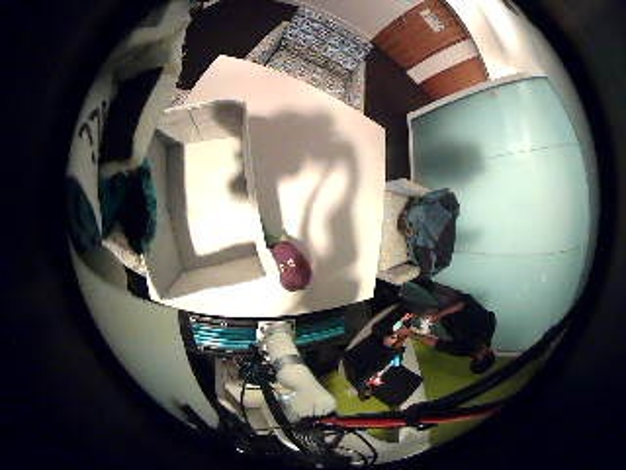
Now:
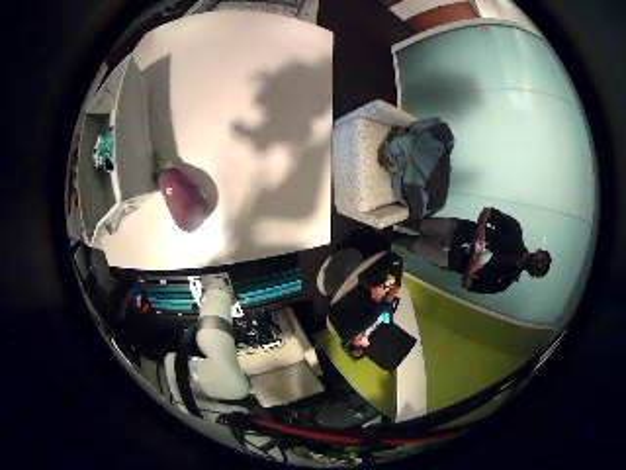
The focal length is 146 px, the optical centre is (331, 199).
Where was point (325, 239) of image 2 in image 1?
[372, 293]
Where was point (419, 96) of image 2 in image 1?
[431, 163]
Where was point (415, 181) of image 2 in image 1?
[426, 244]
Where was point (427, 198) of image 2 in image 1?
[435, 258]
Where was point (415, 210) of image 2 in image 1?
[425, 268]
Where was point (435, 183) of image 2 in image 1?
[442, 245]
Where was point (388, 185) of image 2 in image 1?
[403, 247]
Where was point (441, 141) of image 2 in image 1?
[448, 210]
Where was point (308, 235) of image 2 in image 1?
[360, 292]
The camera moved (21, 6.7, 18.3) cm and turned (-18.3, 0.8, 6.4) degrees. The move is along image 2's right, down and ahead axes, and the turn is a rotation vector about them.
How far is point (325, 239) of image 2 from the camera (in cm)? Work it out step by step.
Match in image 1: (372, 293)
Lens distortion: too large to triangulate
Depth by eye ≈ 46.7 cm
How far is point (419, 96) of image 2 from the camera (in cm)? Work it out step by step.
Match in image 1: (431, 163)
Lens distortion: too large to triangulate
Depth by eye ≈ 152.2 cm
